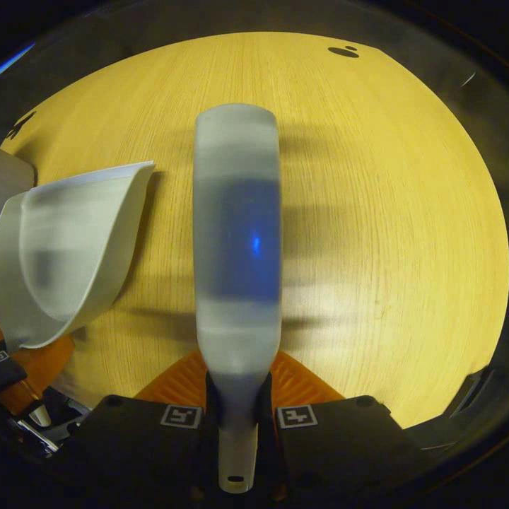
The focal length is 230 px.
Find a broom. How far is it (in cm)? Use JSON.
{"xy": [237, 240], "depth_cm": 8.0}
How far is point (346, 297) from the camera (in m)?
0.142
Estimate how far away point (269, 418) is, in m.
0.062
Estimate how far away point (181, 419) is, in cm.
5.6
